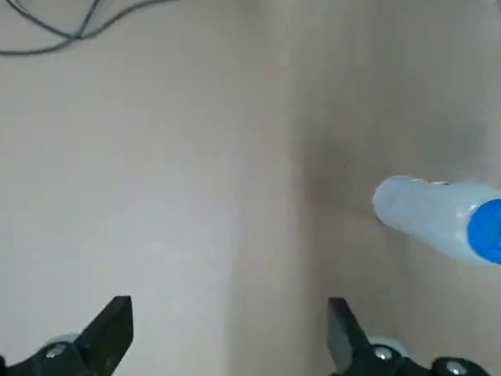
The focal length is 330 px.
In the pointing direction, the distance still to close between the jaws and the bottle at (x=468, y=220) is 0.17 metres.
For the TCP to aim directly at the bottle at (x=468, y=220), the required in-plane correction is 0.22 metres right and 0.00 metres up.
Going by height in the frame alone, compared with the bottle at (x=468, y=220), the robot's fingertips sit lower.
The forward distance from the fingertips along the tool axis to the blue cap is 0.15 metres.
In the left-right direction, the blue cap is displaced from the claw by 0.23 metres right.
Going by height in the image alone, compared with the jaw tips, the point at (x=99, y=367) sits lower.
